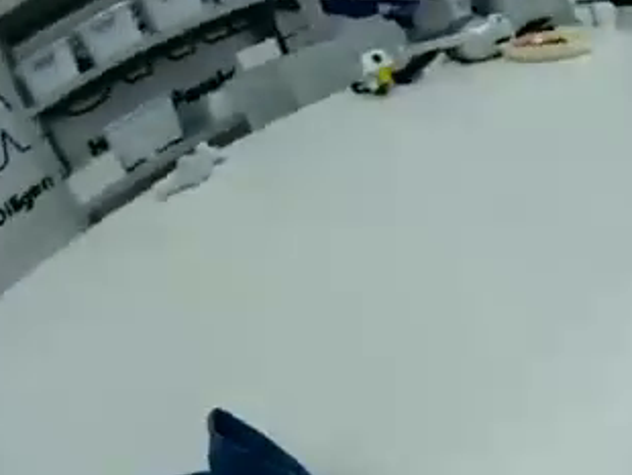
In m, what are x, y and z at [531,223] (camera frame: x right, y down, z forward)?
(0.153, -0.015, 0.284)

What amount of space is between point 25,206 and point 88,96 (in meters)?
0.762

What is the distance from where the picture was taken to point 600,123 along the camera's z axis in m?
0.397

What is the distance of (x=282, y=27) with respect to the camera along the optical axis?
263.9 centimetres

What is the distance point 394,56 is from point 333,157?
475 mm

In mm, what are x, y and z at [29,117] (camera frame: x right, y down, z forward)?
(-1293, -620, 1639)

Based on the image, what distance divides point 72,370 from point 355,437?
314 mm

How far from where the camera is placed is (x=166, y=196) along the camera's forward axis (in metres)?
0.825

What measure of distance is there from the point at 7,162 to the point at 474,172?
2.642 meters

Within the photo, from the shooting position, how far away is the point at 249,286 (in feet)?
1.182

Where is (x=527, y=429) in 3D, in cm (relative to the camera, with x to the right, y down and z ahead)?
(9.1, 7.6, 15.4)

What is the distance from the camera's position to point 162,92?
7.969 ft

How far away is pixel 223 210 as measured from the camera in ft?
1.918

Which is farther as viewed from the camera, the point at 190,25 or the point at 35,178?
the point at 35,178

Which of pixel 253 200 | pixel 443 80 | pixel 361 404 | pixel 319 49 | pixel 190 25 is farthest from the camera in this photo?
pixel 190 25

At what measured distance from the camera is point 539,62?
0.747 meters

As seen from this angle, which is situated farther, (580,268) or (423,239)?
(423,239)

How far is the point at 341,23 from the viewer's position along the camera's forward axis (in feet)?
9.006

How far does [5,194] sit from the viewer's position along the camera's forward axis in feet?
6.960

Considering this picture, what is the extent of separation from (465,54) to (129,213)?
32.75 inches

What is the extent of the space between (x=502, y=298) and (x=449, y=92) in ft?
1.921

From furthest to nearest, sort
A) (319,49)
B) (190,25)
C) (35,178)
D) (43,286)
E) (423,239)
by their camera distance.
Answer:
(35,178)
(190,25)
(319,49)
(43,286)
(423,239)

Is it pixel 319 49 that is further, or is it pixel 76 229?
pixel 76 229
